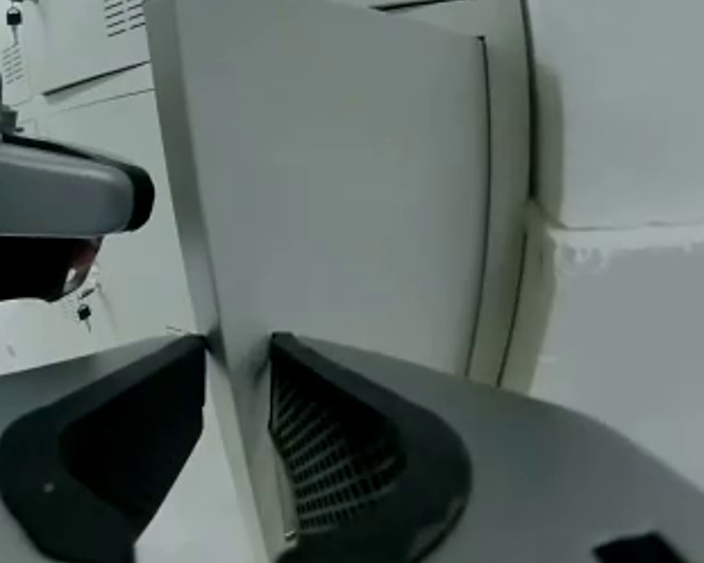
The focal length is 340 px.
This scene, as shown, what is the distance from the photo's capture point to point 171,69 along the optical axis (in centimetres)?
6.8

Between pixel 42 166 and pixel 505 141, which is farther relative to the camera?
pixel 505 141

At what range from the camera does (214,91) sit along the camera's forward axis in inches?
2.92

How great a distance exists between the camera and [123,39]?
241mm

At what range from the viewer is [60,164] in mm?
79

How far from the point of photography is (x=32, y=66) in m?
0.264

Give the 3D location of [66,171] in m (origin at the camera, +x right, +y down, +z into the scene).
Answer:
(-0.090, -0.030, 0.081)

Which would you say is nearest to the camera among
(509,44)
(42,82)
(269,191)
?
(269,191)

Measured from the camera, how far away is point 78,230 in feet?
0.298

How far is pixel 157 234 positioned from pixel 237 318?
33.9 centimetres

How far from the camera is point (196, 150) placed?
7.7 centimetres

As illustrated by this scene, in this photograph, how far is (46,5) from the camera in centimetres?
21.7

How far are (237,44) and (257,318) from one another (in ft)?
0.271

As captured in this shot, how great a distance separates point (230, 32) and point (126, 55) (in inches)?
12.44

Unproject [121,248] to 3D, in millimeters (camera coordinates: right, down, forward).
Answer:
(-306, -28, 399)

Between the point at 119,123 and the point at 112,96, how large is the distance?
3.4 cm

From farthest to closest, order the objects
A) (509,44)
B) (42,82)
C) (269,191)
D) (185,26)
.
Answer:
(42,82) > (509,44) > (269,191) > (185,26)

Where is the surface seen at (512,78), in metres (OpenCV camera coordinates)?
(0.126, -0.136, 0.226)

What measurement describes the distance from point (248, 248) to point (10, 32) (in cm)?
60.0

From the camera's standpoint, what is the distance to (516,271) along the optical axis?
281mm

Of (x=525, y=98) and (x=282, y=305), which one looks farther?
(x=525, y=98)

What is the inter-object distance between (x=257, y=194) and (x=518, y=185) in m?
0.219

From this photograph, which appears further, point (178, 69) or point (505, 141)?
point (505, 141)
